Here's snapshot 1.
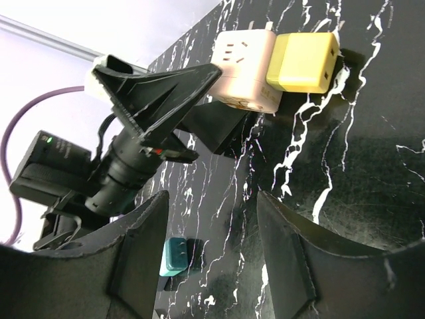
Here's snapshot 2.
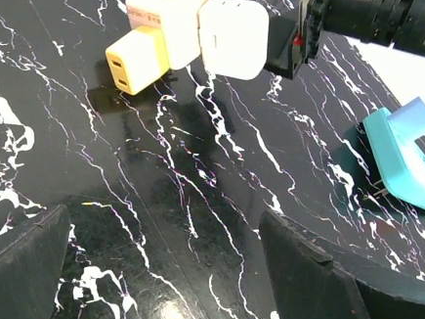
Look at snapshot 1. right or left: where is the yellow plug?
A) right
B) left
A
